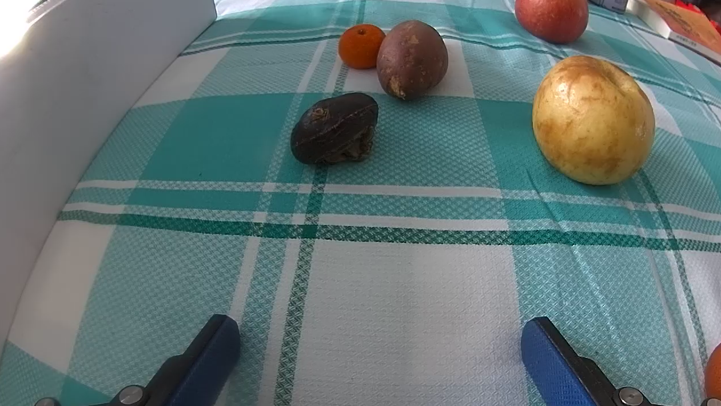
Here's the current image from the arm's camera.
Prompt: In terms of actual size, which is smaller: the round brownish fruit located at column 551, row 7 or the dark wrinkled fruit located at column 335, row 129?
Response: the dark wrinkled fruit

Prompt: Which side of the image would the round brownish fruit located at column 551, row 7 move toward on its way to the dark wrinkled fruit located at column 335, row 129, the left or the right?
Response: left

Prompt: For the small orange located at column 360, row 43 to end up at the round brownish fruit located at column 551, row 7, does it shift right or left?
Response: right

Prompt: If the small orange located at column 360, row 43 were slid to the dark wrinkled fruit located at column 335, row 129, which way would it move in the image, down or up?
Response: down

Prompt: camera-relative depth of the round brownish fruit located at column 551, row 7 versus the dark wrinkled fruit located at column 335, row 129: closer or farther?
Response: farther

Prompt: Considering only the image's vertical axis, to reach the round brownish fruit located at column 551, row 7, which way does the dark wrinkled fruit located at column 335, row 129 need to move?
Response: up

